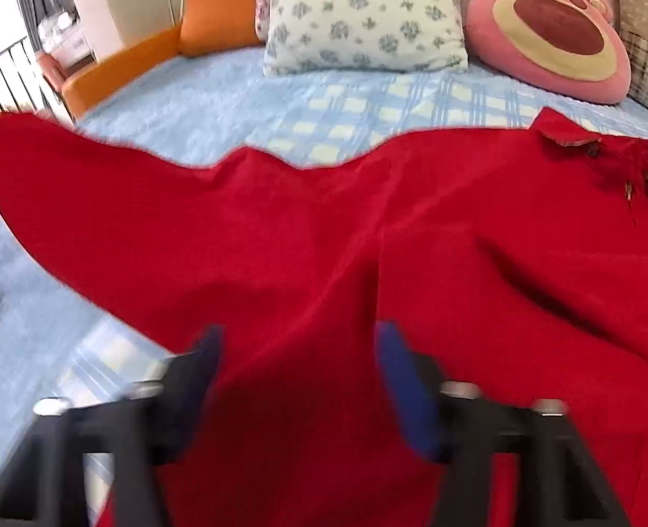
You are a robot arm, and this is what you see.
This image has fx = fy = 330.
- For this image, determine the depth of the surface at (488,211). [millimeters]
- The surface at (488,211) sits about 220 millimeters away.
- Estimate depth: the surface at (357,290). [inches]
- Maybe 7.8 inches.
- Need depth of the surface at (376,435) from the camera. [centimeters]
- I'd estimate 14.5 centimeters.
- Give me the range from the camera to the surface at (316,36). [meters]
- Close to 0.490 meters.
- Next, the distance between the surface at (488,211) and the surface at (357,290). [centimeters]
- Straight line: 11.8 centimeters.
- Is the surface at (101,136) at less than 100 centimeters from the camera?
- Yes.
